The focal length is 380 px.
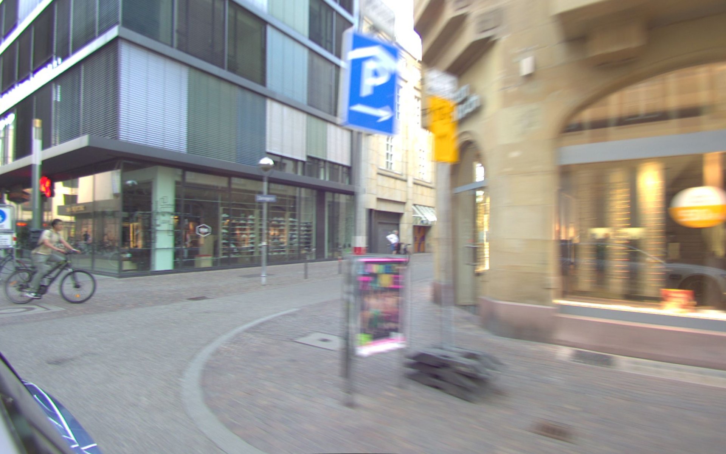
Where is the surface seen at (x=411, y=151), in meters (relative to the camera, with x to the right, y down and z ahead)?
(4.13, -5.53, 28.95)

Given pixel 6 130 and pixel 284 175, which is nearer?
pixel 284 175

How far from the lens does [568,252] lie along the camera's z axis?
5.30 m

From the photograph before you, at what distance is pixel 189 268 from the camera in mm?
15851

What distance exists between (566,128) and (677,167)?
6621mm

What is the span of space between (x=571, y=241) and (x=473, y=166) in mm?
2711

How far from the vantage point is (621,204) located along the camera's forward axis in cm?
517

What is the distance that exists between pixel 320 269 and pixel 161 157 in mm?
7566

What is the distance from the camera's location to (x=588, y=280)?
5.26 m

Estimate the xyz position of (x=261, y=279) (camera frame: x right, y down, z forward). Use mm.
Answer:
(-3243, 1758, 12684)

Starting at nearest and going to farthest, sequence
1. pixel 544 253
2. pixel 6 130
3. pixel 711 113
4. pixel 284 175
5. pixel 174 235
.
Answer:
1. pixel 544 253
2. pixel 711 113
3. pixel 174 235
4. pixel 284 175
5. pixel 6 130

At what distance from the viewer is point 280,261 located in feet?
66.1

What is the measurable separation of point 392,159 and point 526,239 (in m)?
22.5

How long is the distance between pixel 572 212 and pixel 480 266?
8.25 feet

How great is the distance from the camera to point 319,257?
785 inches

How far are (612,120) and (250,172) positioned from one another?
1235 cm

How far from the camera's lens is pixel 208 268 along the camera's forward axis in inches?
583

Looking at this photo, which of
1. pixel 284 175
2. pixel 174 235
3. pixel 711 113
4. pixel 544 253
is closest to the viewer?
pixel 544 253

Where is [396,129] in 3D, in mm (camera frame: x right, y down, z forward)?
(379, -895, 3623)

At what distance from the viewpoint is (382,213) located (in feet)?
87.4

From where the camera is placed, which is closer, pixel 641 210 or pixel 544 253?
pixel 544 253

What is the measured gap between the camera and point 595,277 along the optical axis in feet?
17.1
